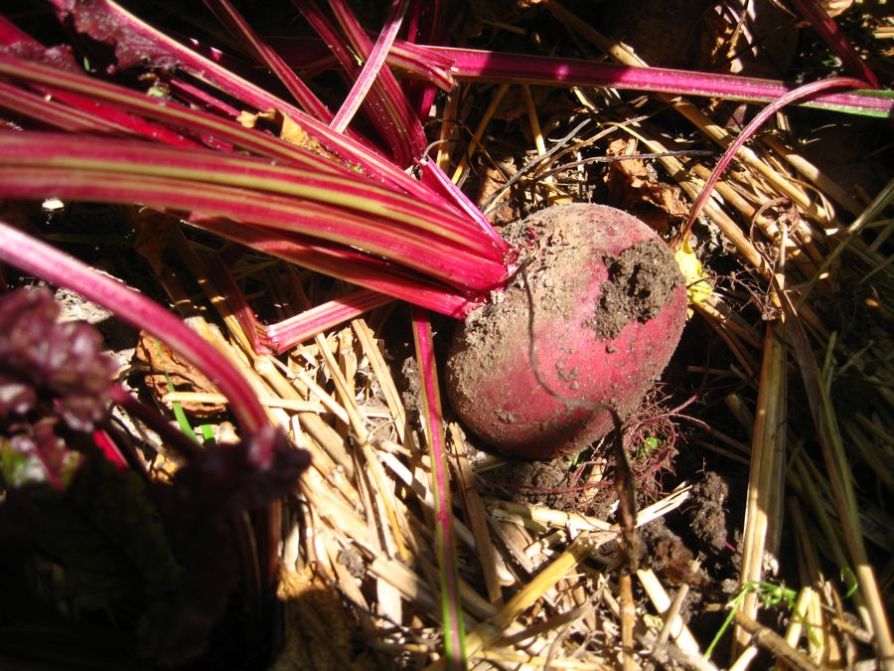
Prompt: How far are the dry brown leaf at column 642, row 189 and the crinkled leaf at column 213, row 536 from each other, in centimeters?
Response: 20.5 centimeters

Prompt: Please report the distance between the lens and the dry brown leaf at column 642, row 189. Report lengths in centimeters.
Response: 30.6 centimeters

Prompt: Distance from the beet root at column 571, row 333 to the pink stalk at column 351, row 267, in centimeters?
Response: 7.6 centimeters

